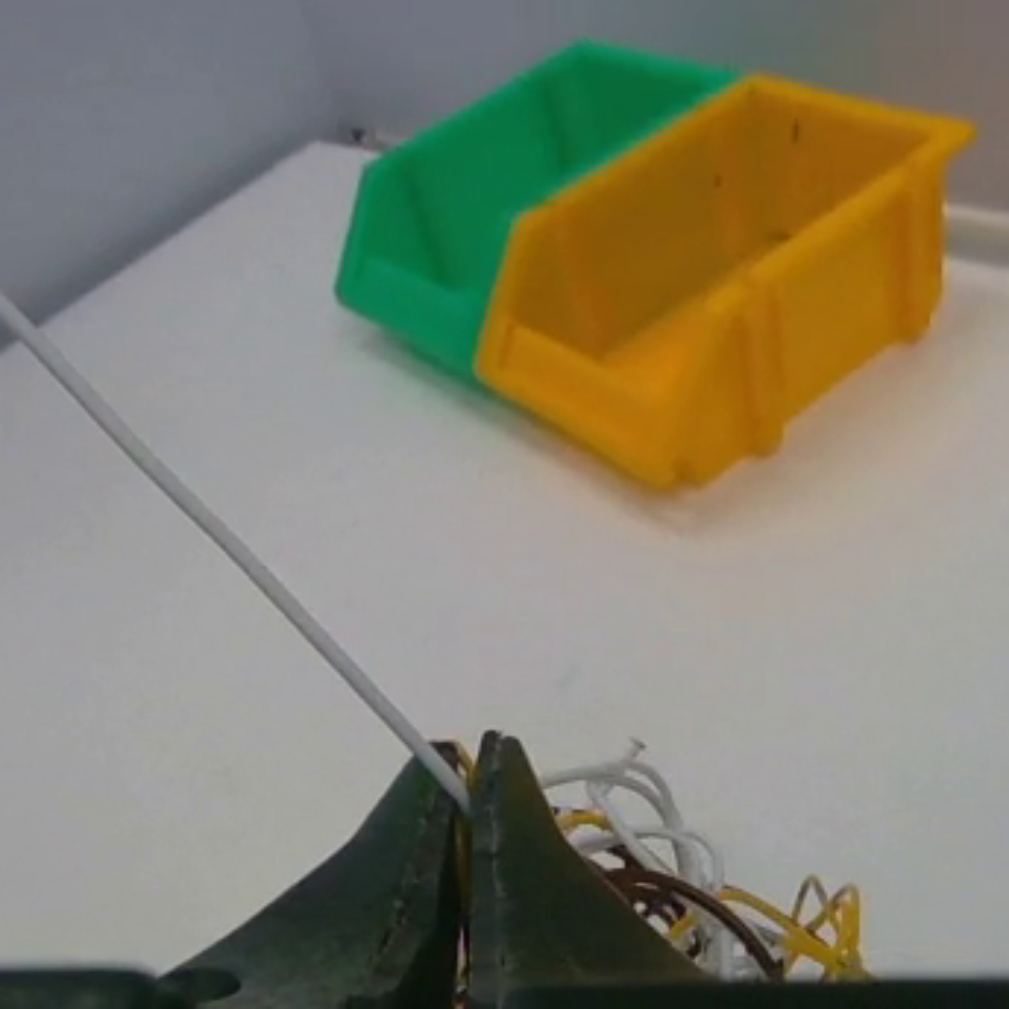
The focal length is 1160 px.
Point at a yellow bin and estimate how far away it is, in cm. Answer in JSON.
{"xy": [831, 256], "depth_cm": 43.9}
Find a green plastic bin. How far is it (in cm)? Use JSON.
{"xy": [444, 197], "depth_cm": 58.8}
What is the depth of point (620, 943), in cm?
8.2
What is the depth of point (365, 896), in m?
0.093
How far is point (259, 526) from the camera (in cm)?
50.2
